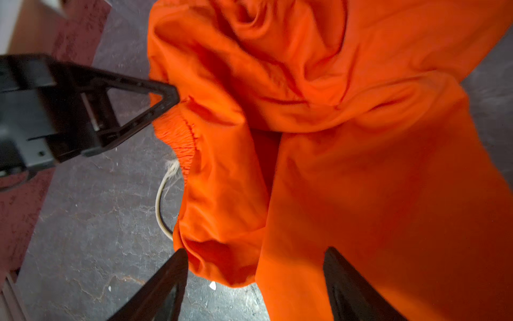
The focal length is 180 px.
| axial distance tip to the white drawstring at column 158, row 207 (cm) | 14 |
| axial distance tip to the orange cloth at column 346, row 167 (cm) | 6 |
| shift to point the gripper at the orange cloth at column 346, row 167 (cm; use signs: + is right and up) | (8, 1) |
| required lateral move for the white drawstring at column 158, row 207 | left |
